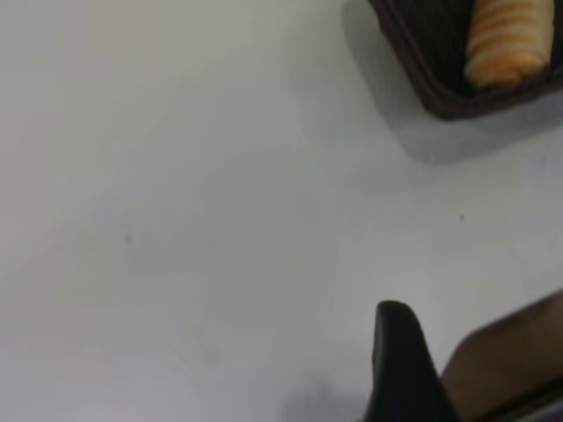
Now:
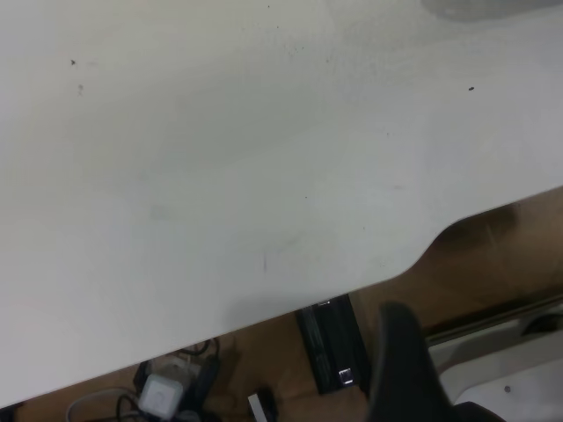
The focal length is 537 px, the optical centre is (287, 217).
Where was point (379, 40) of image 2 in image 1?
[375, 190]
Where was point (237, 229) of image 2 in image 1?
[278, 367]
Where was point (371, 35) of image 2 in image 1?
[368, 186]
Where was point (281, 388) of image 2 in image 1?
out of view
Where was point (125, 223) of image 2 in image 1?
[181, 374]
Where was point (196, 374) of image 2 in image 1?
out of view
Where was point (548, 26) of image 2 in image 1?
[516, 159]
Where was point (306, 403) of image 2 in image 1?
out of view
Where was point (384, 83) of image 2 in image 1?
[386, 224]
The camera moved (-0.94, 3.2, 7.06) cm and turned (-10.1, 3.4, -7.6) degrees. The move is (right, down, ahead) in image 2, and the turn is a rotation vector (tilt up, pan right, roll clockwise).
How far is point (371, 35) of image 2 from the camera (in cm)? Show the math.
Same point in image 1: (368, 186)
Lens distortion: small
Corrected for the turn = (368, 186) rotated by (10.1, -3.4, 7.6) degrees = (347, 99)
Parallax in y = 99 − 35 = 64 px
Pixels from centre = 99 − 217 = -118 px
Depth = (focal length × move down − pixels from centre × move ahead) ÷ parallax = (537 × 3.2 − (-118) × 7.06) ÷ 64 = (1718.4 − (-833.08)) ÷ 64 = 2551.48 ÷ 64 = 39.9 cm
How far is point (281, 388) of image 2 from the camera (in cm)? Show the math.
Same point in image 1: out of view, so can't triangulate
Depth by eye ≈ 127.6 cm
